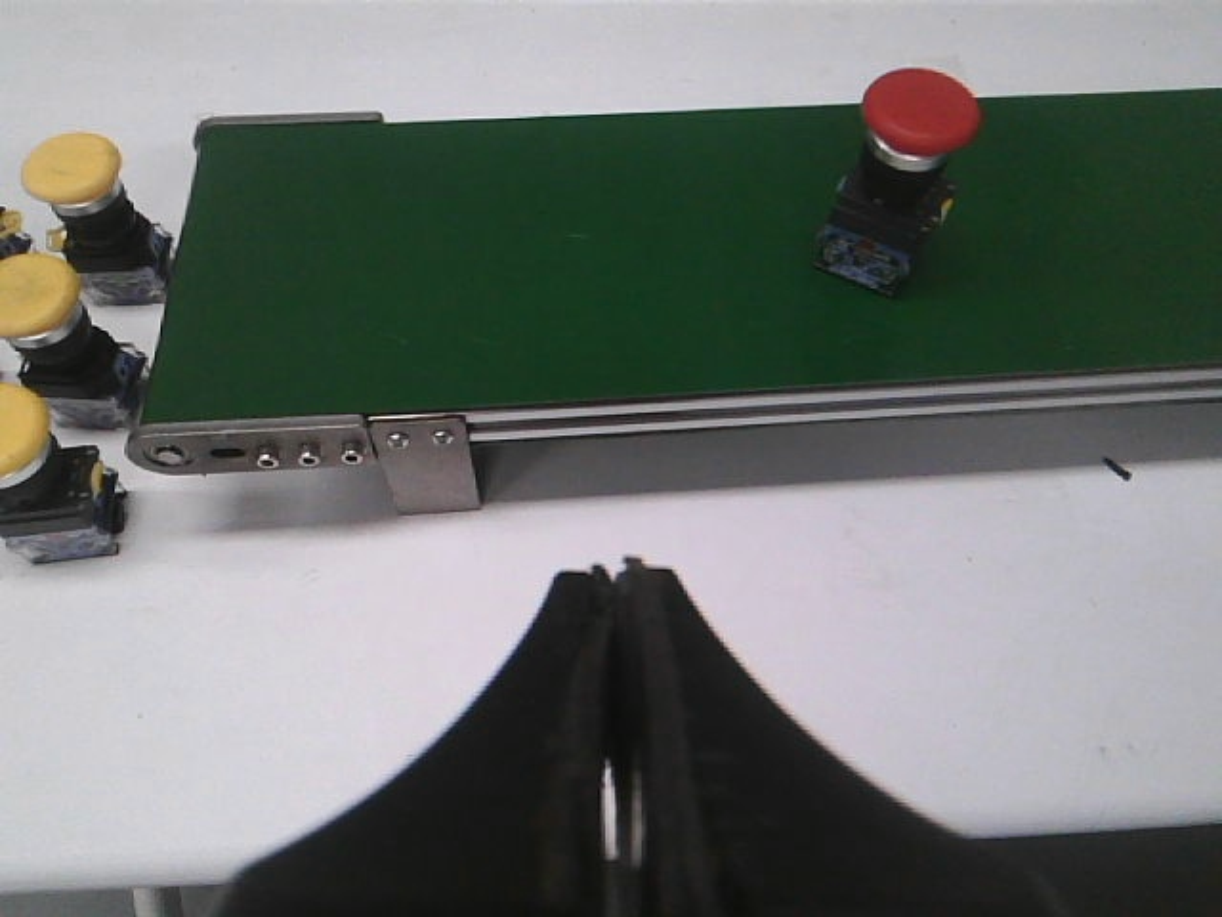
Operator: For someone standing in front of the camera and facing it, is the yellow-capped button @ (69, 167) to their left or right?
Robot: right
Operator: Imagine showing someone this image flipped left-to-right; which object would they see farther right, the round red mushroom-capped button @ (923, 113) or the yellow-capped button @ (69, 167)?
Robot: the yellow-capped button
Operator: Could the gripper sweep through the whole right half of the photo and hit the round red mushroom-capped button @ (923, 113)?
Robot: yes
